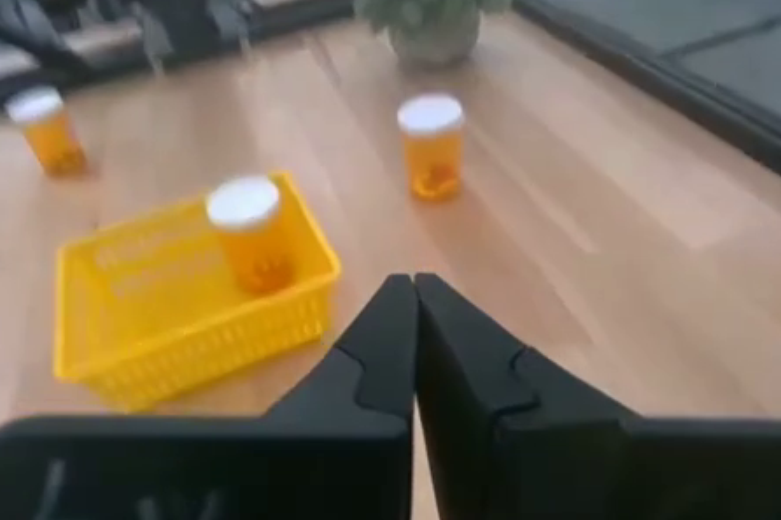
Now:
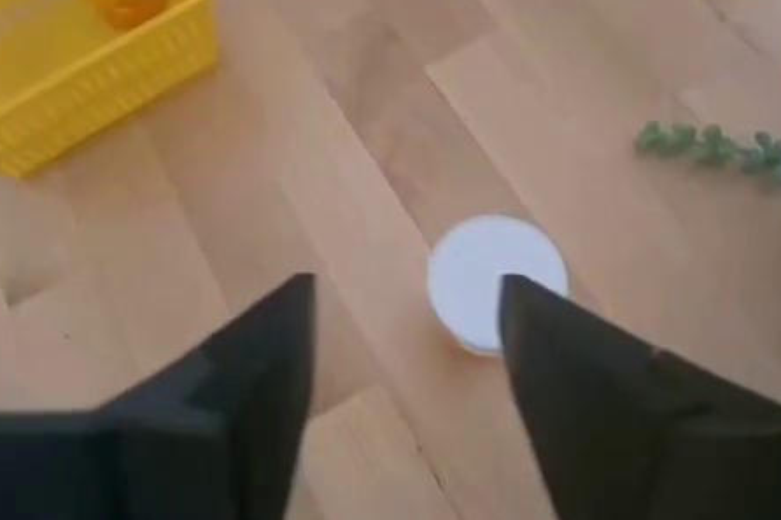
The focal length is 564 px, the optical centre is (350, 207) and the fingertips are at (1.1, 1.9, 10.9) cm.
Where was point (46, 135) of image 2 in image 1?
[167, 376]
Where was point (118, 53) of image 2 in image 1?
[249, 315]
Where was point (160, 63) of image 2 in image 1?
[279, 329]
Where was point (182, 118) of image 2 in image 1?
[286, 379]
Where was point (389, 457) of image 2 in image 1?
out of view
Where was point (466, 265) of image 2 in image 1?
out of view
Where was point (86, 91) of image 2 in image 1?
[213, 343]
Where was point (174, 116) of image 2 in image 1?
[278, 375]
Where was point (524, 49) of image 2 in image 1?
[614, 362]
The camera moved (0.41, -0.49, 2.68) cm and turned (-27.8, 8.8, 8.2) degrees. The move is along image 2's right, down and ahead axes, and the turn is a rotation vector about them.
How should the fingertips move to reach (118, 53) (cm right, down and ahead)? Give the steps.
In image 1: (249, 315)
Lens distortion: small, but there's too little parallax to triangulate reliably
Depth ≈ 24.5 cm
Right of the camera ≈ -10.2 cm
Down from the camera ≈ -6.8 cm
Offset = (right, down, depth) - fingertips = (-10.2, -6.8, 24.5) - (1.1, 1.9, 10.9) = (-11.3, -8.7, 13.6) cm
Between the fingers? no
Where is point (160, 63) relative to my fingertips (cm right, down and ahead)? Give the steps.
In image 1: (279, 329)
Lens distortion: small
Corrected for the turn = (279, 329) rotated by (27.8, -8.8, -8.2) degrees = (185, 66)
Shift in x = 185 - 160 = 25 px
Pixels from centre = 185 - 350 = -165 px
Depth = (focal length * move right - pixels from centre * move ahead) / shift = (564 * 0.41 - (-165) * 2.68) / 25 = (231.24 - (-442.2)) / 25 = 673.44 / 25 = 26.9 cm
Right of the camera = (x - centre x) * depth / focal length = (160 - 350) * 26.9 / 564 = -9.1 cm
Down from the camera = (y - centre y) * depth / focal length = (63 - 207) * 26.9 / 564 = -6.9 cm
Offset = (right, down, depth) - fingertips = (-9.1, -6.9, 26.9) - (1.1, 1.9, 10.9) = (-10.2, -8.8, 16.0) cm
Between the fingers? no
